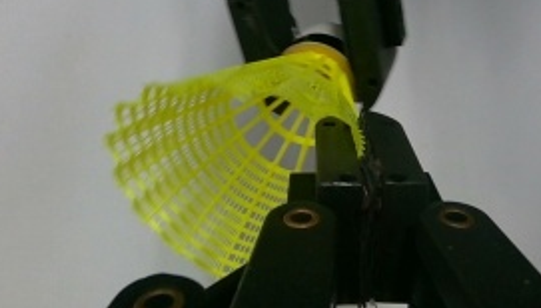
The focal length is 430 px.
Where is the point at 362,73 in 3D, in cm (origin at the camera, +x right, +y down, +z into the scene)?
(2.6, -2.3, 11.9)

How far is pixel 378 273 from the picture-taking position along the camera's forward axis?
0.268 feet

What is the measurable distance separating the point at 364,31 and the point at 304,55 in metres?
0.020

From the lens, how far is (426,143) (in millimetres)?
223

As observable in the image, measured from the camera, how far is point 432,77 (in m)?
0.233

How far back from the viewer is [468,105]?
0.727 feet

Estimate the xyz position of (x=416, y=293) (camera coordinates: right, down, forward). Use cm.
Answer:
(2.7, 2.6, 7.9)

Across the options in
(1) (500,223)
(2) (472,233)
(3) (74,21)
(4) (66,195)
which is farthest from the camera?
(3) (74,21)

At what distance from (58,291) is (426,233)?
0.262 metres

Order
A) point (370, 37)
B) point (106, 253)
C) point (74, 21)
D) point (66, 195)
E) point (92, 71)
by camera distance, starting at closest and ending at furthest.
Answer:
point (370, 37) < point (106, 253) < point (66, 195) < point (92, 71) < point (74, 21)

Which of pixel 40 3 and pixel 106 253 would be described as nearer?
pixel 106 253

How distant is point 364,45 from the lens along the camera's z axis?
0.122 m

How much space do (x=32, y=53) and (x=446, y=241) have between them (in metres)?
0.371

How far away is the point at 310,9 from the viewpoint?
0.276 meters

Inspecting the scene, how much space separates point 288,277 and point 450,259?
0.024 m

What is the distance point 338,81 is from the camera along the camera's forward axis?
111 mm

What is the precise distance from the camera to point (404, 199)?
0.078 metres

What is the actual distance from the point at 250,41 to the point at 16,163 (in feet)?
0.828

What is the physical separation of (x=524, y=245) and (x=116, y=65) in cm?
28.1

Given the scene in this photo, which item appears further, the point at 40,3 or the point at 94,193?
the point at 40,3

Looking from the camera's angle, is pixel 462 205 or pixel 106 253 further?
pixel 106 253

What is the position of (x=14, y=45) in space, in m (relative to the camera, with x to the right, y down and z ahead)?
(-0.205, -0.088, 0.367)

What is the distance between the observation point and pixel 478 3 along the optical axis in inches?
9.35
